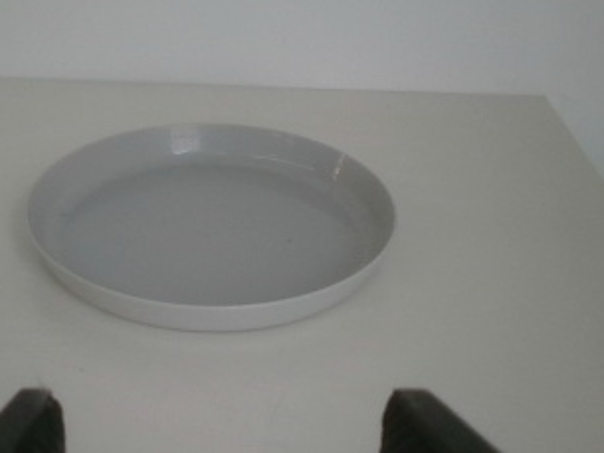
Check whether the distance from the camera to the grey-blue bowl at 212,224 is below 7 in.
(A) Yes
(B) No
(B) No
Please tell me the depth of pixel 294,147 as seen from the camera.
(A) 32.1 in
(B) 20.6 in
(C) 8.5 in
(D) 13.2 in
(B) 20.6 in
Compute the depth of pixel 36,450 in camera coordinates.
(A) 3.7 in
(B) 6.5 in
(A) 3.7 in
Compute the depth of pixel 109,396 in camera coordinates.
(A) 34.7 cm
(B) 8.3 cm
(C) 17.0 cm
(A) 34.7 cm
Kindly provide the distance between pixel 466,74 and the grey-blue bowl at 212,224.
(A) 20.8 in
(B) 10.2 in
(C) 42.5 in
(B) 10.2 in
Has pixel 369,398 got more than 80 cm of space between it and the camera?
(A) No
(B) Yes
(A) No
